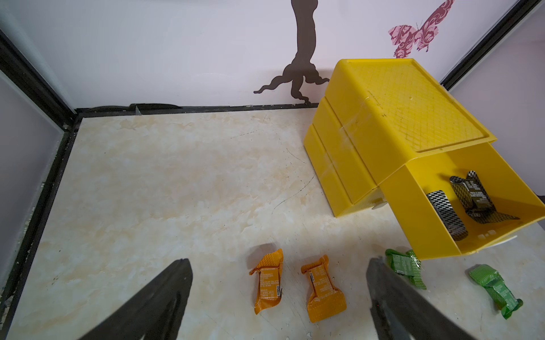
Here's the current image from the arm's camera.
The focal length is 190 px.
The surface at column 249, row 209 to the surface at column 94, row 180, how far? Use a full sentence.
The segment joining the surface at column 249, row 209 and the surface at column 94, row 180 has a length of 12.2 inches.
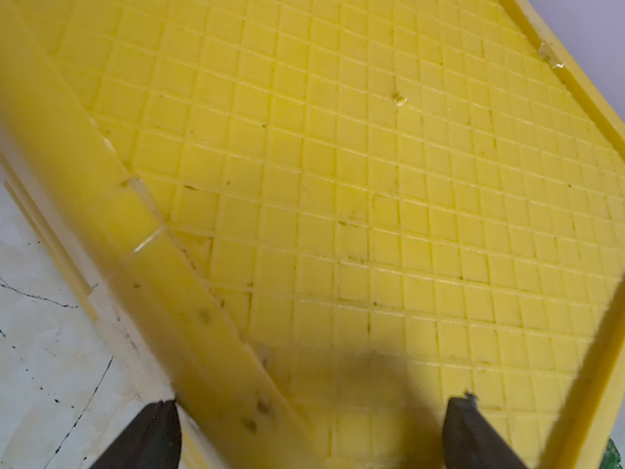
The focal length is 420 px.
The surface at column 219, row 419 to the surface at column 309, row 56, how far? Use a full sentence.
The segment joining the surface at column 219, row 419 and the surface at column 309, row 56 has a length of 3.5 inches.
